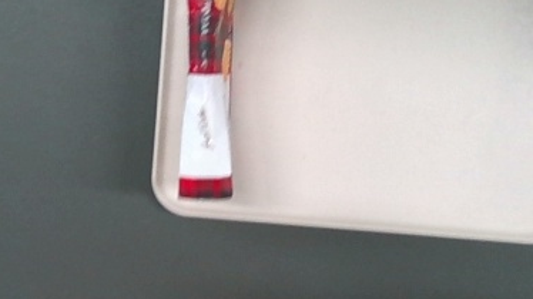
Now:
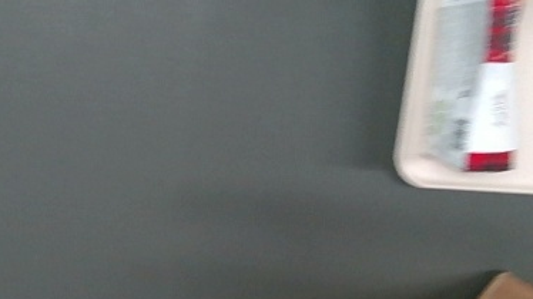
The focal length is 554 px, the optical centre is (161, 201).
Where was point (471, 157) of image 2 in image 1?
[180, 181]
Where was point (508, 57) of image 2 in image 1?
[206, 68]
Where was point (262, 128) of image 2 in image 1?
[5, 146]
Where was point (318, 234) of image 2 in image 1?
[76, 265]
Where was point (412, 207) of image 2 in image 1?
[176, 236]
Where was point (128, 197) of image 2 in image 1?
out of view
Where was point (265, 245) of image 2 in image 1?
[19, 276]
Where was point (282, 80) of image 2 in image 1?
[22, 93]
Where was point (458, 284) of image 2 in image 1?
out of view
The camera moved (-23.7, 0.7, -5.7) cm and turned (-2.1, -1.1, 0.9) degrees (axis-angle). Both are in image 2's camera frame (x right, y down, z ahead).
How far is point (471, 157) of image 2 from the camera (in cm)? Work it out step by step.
Match in image 1: (180, 181)
Lens distortion: small
Corrected for the turn = (180, 181) rotated by (2.1, 1.1, -0.9) degrees = (190, 160)
Disparity in x = 190 − 471 = -281 px
Pixels from centre = 190 − 161 = 29 px
Depth = (focal length × move right − pixels from centre × move ahead) ÷ disparity = (554 × (-23.7) − 29 × (-5.7)) ÷ (-281) = (-13129.8 − (-165.3)) ÷ (-281) = -12964.5 ÷ (-281) = 46.1 cm
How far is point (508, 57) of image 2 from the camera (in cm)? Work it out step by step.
Match in image 1: (206, 68)
Lens distortion: small
Corrected for the turn = (206, 68) rotated by (2.1, 1.1, -0.9) degrees = (215, 45)
Disparity in x = 215 − 508 = -293 px
Pixels from centre = 215 − 161 = 54 px
Depth = (focal length × move right − pixels from centre × move ahead) ÷ disparity = (554 × (-23.7) − 54 × (-5.7)) ÷ (-293) = (-13129.8 − (-307.8)) ÷ (-293) = -12822 ÷ (-293) = 43.8 cm
